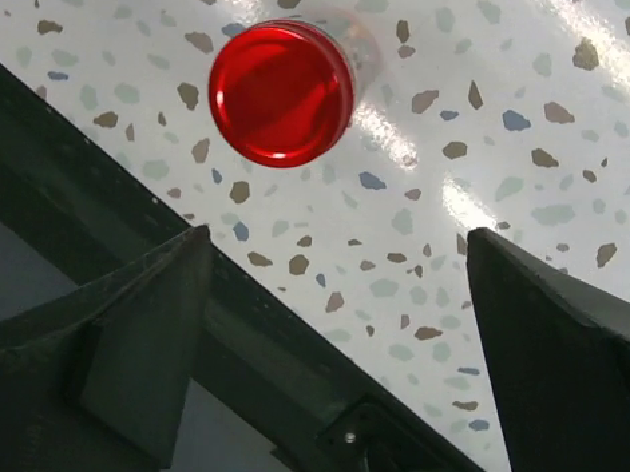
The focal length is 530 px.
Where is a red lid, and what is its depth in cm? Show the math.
Location: (281, 94)
Edge pixels: (280, 20), (280, 167)
Span in the image = 167 - 20 = 147 px
Physical span: about 6.3 cm
Depth = focal length * physical span / span in the image = 530 * 6.3 / 147 = 22.7 cm
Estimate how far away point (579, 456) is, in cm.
7.9
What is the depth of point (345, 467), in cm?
44.2
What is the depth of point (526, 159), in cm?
34.5
